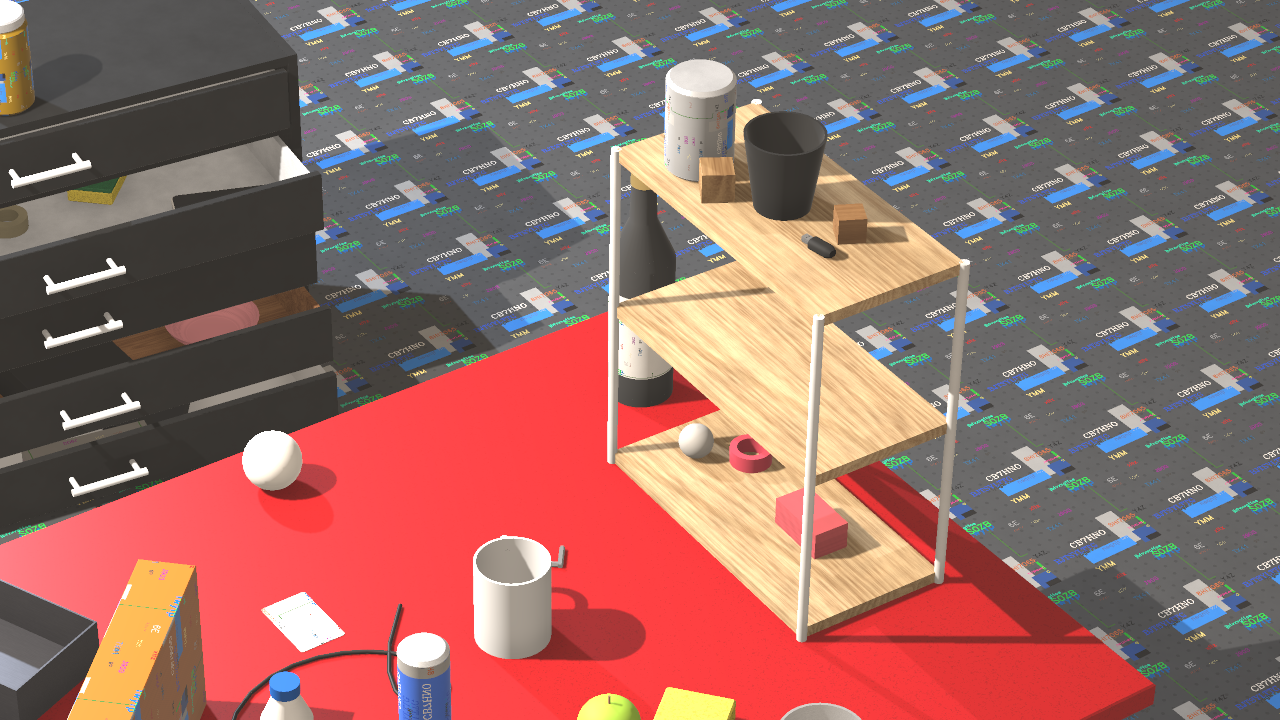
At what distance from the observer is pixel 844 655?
369.5 cm

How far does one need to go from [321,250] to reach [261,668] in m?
1.800

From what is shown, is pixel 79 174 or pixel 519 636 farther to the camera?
pixel 79 174

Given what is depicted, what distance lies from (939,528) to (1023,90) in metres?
2.176

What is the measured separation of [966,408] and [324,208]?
1.096 metres

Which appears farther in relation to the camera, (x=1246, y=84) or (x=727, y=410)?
(x=1246, y=84)

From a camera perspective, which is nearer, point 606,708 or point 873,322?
point 606,708

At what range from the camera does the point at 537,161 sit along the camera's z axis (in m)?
5.611

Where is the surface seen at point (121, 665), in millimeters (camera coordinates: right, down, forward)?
(-502, 296, 3385)

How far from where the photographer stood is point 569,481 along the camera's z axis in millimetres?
3933

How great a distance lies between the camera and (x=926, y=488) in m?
4.926

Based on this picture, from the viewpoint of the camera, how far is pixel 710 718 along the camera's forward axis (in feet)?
11.691

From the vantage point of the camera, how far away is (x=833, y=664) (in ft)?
12.083

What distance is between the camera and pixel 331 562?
3.810 metres

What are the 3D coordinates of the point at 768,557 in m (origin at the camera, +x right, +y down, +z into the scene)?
(0.140, 0.215, 3.806)

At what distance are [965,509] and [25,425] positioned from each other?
4.270 ft

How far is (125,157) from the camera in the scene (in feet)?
15.523
